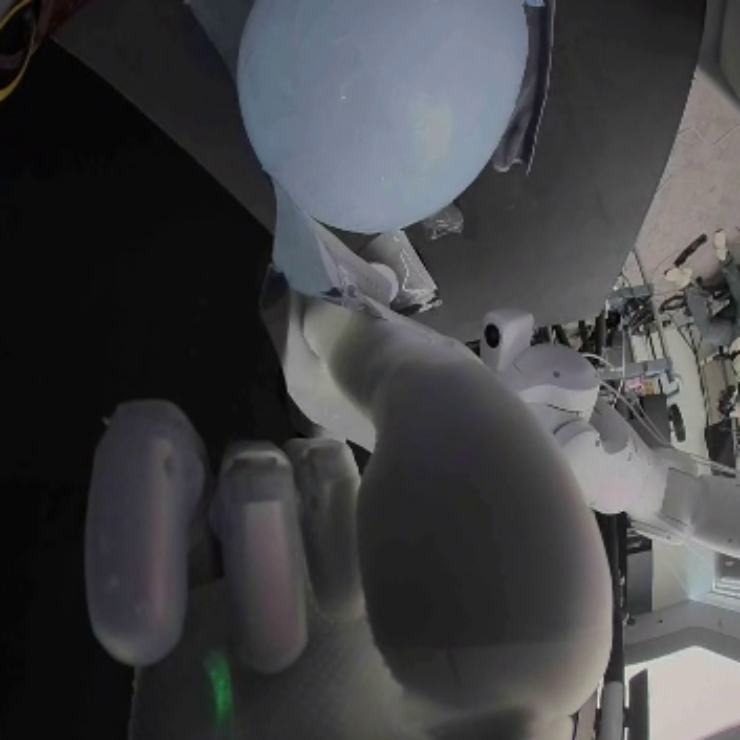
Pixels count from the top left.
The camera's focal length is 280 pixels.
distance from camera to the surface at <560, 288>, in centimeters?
50.4
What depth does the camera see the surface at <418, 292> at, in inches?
19.4
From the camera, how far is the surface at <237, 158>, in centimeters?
28.8
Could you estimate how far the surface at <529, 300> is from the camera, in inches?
21.5
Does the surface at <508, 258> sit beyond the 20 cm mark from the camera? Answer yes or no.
Yes.
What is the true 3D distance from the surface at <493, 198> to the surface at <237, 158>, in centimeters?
33.4
